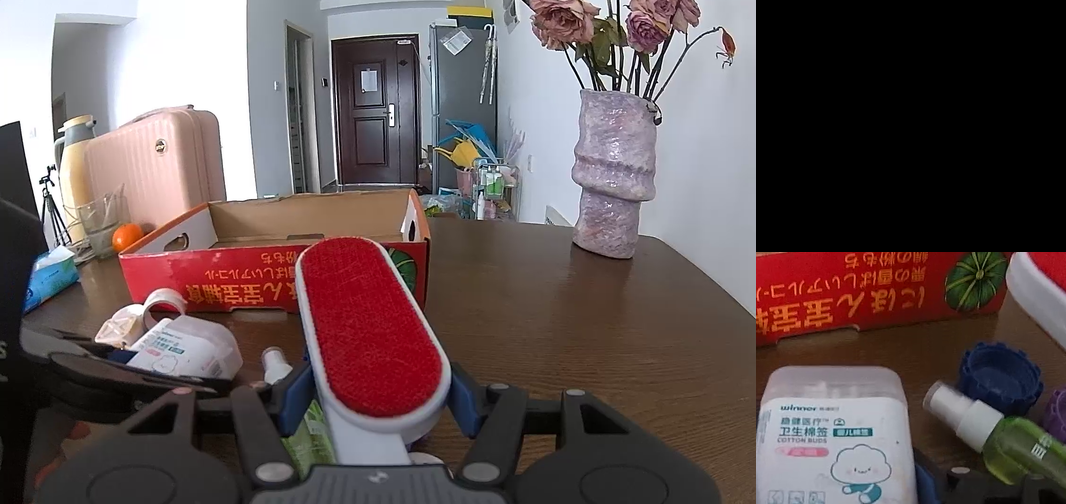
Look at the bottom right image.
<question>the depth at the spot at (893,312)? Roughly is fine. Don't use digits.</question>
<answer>Twenty-five centimetres.</answer>
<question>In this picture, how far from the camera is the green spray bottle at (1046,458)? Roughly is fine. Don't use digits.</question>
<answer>Fifteen centimetres.</answer>
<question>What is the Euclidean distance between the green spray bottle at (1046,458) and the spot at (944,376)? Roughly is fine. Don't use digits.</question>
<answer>Ten centimetres.</answer>
